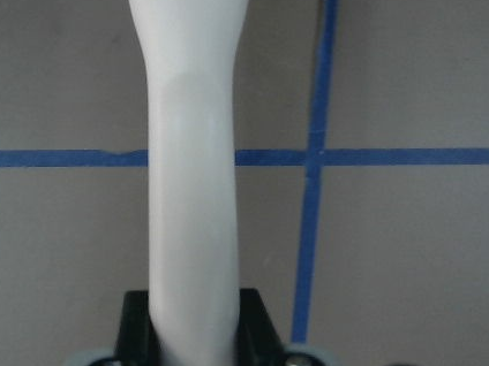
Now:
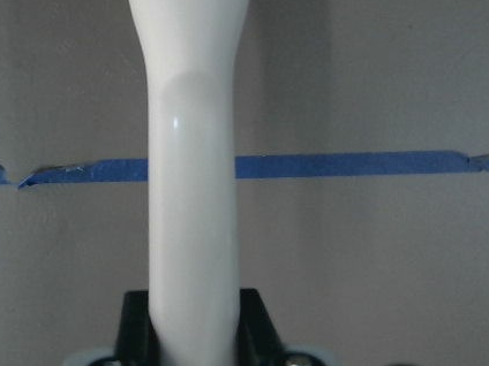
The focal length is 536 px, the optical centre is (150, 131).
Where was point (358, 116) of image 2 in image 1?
[426, 122]
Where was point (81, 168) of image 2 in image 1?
hidden
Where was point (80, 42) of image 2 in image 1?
hidden
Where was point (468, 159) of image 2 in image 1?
out of view
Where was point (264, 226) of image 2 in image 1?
[354, 200]
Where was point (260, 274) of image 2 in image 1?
[348, 236]
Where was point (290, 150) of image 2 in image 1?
[376, 145]
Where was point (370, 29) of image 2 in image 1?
[438, 60]
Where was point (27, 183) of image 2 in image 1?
hidden
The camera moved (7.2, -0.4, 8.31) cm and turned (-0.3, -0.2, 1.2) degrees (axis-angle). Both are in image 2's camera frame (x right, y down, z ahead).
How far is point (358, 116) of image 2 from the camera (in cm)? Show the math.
Match in image 1: (426, 122)
Lens distortion: small
Without the rotation = (426, 122) rotated by (0.3, 0.2, -1.2) degrees = (428, 113)
Shift in x = 428 - 358 = 70 px
Pixels from centre = 428 - 150 = 278 px
Depth = (focal length × move right - pixels from centre × move ahead) / shift = (536 × 7.2 - 278 × 8.31) / 70 = (3859.2 - 2310.18) / 70 = 1549.02 / 70 = 22.1 cm
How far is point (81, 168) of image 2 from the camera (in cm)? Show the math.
Match in image 1: hidden, so can't triangulate
Estimated depth ≈ 22.0 cm
